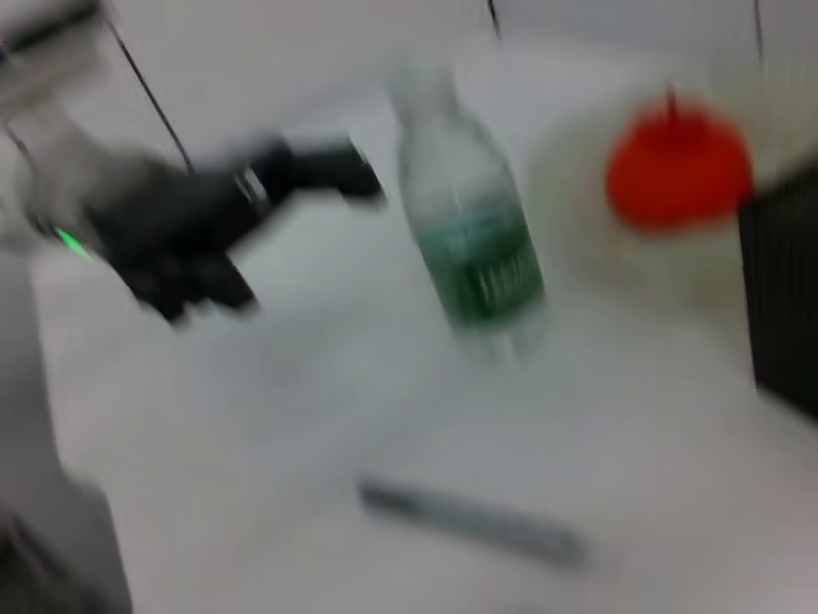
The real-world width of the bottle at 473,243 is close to 6 centimeters.
